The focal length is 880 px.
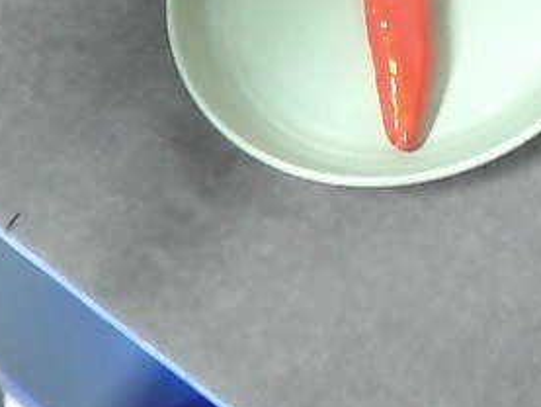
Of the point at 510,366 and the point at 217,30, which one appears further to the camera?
the point at 217,30

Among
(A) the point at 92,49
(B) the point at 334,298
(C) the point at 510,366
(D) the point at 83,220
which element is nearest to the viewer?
(C) the point at 510,366

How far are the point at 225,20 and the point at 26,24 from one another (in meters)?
0.105

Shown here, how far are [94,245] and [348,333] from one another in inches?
4.84

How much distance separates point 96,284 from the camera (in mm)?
388

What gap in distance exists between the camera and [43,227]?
0.405 meters

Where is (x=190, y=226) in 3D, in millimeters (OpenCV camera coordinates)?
(-35, 10, 387)

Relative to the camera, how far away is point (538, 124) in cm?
33.6

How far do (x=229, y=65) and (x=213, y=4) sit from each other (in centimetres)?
3.1

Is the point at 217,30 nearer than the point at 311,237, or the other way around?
the point at 311,237

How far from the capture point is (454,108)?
0.369 m

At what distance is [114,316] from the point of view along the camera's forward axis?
0.381 m

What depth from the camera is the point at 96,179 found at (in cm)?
40.6

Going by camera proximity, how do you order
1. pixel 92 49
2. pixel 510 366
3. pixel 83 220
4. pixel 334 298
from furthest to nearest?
pixel 92 49
pixel 83 220
pixel 334 298
pixel 510 366

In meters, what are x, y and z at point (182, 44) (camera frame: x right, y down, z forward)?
(-0.039, -0.070, 0.391)

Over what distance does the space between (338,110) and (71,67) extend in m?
0.137

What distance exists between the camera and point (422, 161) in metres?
0.354

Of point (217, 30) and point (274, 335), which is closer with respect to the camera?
point (274, 335)

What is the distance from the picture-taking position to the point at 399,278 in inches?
13.90

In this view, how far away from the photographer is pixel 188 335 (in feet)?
1.211

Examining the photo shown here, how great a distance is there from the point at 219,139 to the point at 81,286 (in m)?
0.089

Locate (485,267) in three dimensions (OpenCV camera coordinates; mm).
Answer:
(85, 25, 345)

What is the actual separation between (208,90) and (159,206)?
5.6 centimetres
